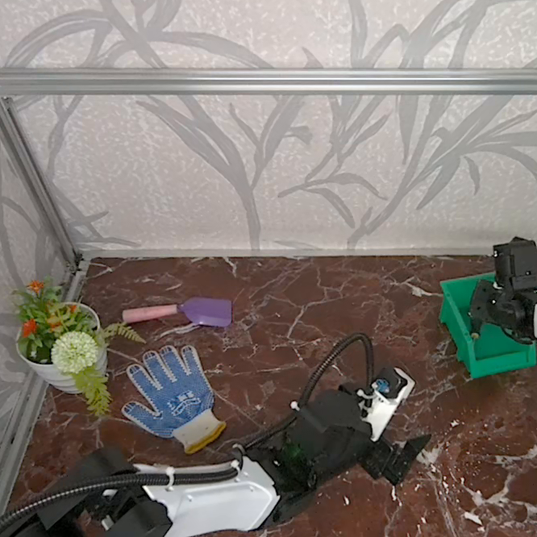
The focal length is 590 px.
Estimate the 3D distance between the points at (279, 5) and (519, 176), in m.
0.545
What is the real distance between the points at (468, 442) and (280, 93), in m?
0.663
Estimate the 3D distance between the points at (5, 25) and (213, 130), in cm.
34.4
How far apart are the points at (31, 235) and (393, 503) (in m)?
0.830
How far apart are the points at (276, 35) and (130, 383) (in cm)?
62.9
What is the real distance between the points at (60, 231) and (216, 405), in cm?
50.2
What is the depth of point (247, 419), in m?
0.994
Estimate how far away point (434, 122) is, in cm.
105.2
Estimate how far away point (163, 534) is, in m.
0.470
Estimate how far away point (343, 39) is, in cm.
93.6
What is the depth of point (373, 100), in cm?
101.8
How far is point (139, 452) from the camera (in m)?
0.955
